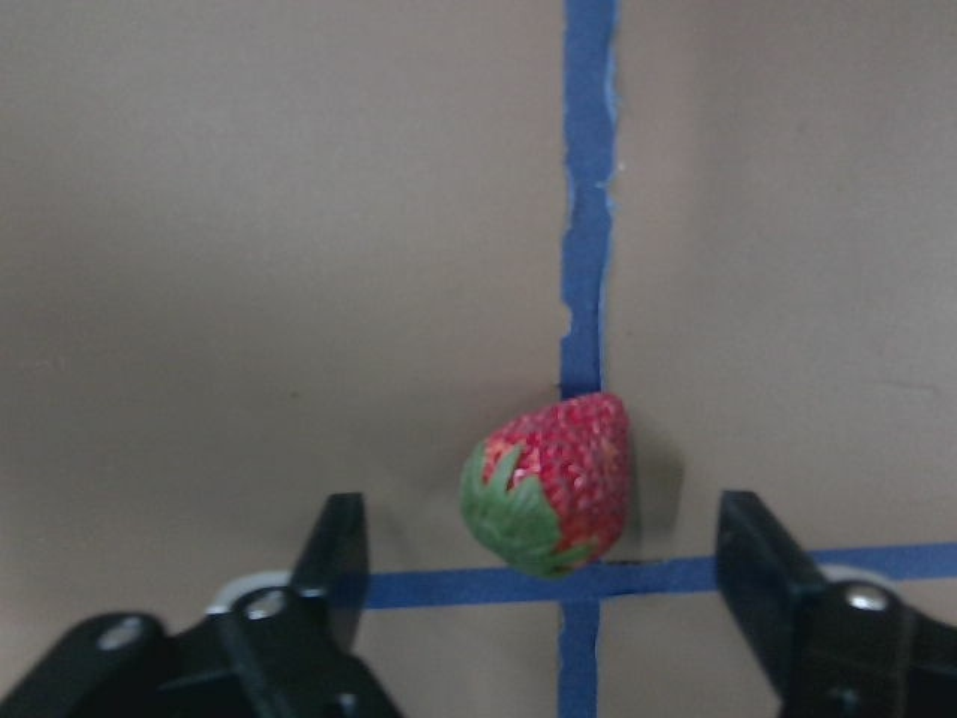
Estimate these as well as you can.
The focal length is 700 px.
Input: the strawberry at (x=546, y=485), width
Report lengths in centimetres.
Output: ~3.5 centimetres.
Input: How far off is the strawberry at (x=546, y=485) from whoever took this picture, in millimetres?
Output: ~130 millimetres.
